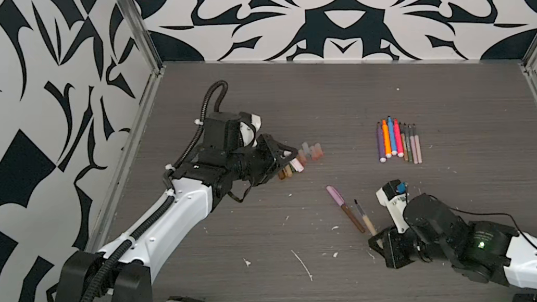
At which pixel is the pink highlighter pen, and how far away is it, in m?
(399, 149), 1.019 m
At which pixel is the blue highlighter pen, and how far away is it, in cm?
(392, 150), 102.1 cm
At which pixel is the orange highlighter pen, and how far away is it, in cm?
(387, 148), 102.2 cm
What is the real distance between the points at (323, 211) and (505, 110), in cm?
59.7
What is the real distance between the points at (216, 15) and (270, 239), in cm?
65.0
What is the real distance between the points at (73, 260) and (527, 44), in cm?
125.3
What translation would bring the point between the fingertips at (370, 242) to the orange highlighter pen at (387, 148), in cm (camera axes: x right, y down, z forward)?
6.9, -16.1, 23.4
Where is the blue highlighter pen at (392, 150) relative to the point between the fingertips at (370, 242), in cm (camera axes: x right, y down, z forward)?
8.4, -15.6, 23.3
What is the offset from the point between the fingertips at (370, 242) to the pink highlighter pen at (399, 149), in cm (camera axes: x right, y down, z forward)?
10.0, -15.8, 23.1
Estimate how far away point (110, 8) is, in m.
1.05
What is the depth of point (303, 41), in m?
1.23
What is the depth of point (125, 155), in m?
1.08
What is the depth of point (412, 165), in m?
1.00
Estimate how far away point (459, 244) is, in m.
0.61
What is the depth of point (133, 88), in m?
1.16
